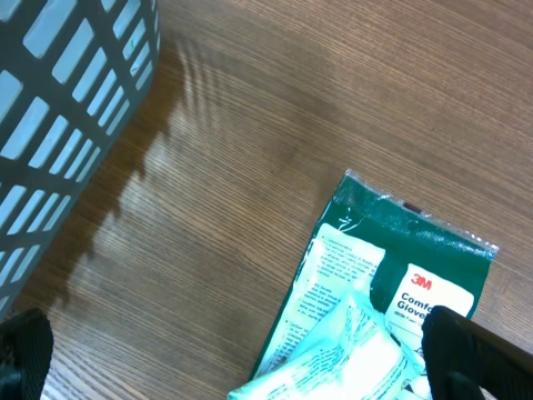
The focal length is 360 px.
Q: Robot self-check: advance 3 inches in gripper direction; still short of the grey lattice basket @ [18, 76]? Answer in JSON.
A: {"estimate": false}
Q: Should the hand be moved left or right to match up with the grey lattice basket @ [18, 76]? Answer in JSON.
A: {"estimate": "left"}
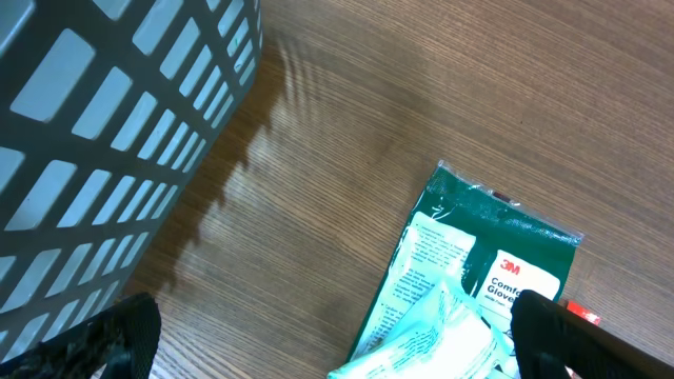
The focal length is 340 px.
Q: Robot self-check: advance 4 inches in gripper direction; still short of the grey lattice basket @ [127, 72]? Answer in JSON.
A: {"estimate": false}
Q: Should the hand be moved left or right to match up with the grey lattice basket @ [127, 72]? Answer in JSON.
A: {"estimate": "left"}
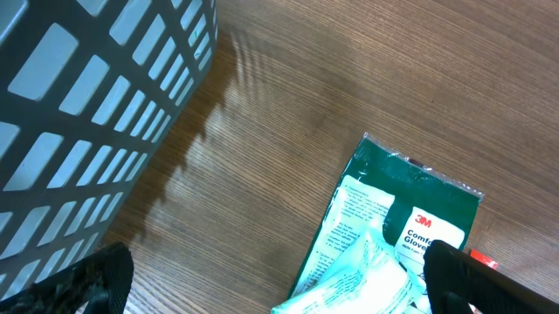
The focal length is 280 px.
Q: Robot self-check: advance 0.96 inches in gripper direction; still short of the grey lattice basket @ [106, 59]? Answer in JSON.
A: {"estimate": true}
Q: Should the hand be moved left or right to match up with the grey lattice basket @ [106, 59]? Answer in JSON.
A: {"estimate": "left"}
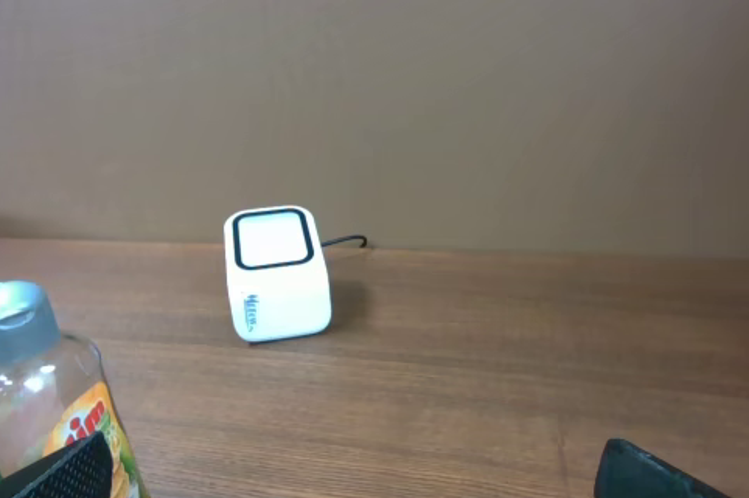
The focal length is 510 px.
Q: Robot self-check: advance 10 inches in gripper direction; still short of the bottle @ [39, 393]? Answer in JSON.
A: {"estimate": false}
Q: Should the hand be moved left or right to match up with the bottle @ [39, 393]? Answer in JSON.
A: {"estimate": "left"}
